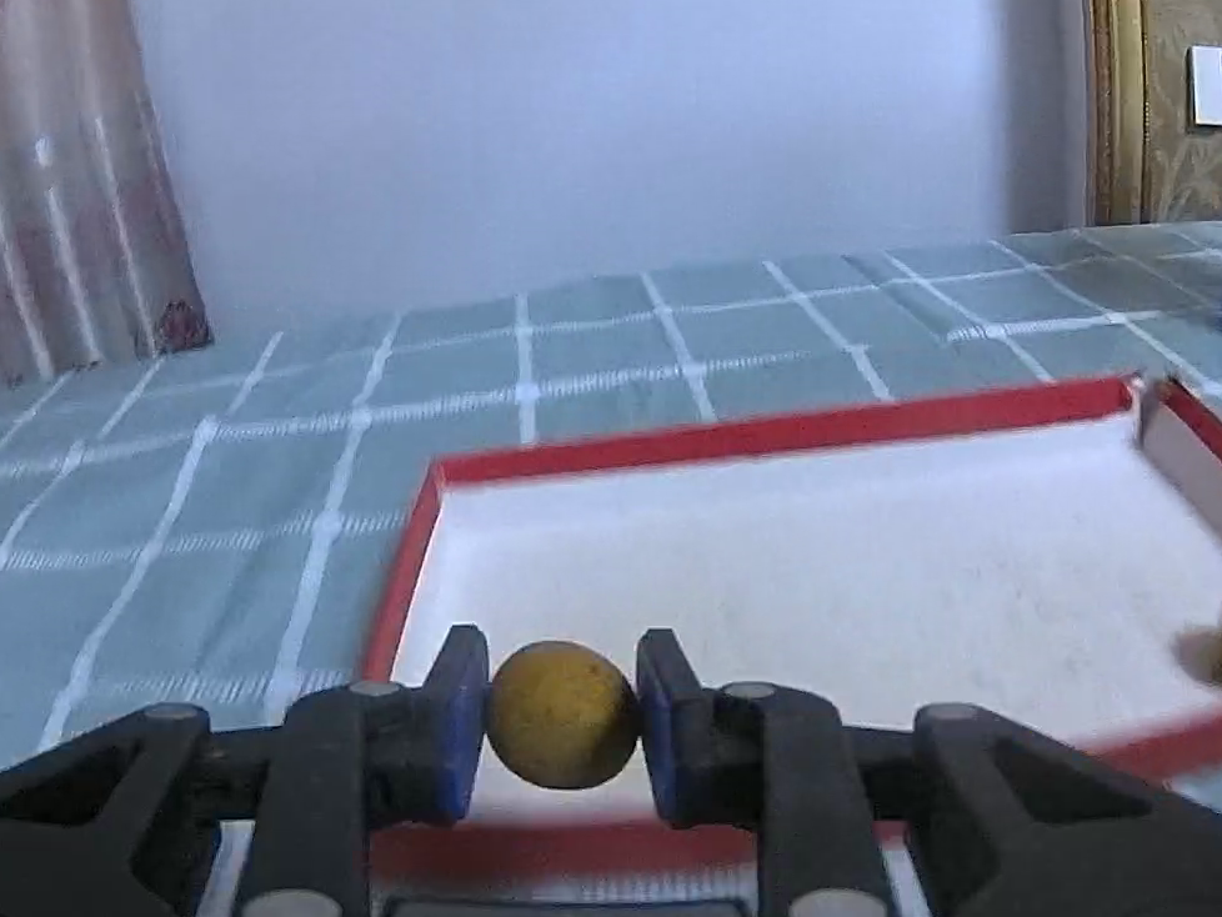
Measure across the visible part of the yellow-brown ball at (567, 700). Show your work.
True span ≈ 2.2 cm
Edges: (552, 790), (577, 642)
Span in the image = √((577 − 552)² + (790 − 642)²) = 150 px
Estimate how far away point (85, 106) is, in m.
1.126
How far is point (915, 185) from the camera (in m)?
1.049
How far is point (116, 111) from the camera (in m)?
1.167
